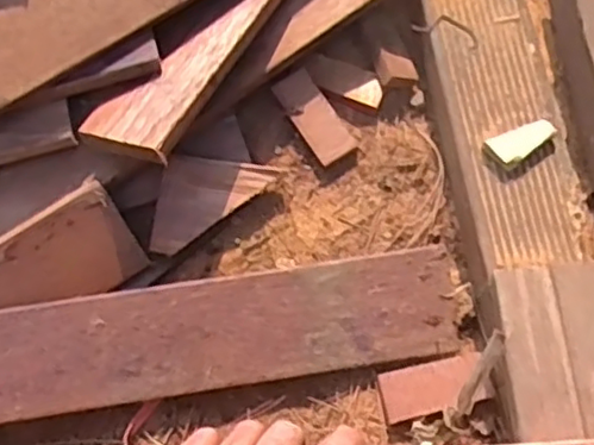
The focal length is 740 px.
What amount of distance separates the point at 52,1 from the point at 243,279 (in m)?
0.198

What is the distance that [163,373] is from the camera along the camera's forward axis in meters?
0.433

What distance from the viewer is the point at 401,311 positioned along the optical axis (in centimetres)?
44.9

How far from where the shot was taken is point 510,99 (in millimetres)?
471

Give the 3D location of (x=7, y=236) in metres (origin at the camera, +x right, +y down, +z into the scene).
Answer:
(-0.175, 0.008, 0.439)

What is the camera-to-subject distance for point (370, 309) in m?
0.448

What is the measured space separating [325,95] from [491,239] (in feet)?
0.479

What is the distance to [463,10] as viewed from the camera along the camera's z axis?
49.2cm

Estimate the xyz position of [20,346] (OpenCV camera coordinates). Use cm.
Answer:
(-16.1, 7.2, 42.3)

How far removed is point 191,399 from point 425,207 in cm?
19.3

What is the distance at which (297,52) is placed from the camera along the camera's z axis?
48.2 cm

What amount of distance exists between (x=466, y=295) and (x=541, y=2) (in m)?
0.231

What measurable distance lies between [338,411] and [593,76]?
26.3cm

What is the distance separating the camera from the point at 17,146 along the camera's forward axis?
17.59 inches

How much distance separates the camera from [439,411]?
1.432 feet

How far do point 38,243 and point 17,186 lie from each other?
0.045m

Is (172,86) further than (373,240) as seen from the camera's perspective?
No

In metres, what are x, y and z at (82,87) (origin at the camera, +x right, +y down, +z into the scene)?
(-0.130, -0.082, 0.444)

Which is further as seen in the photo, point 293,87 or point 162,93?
point 293,87

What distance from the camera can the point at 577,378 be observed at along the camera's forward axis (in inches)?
15.51
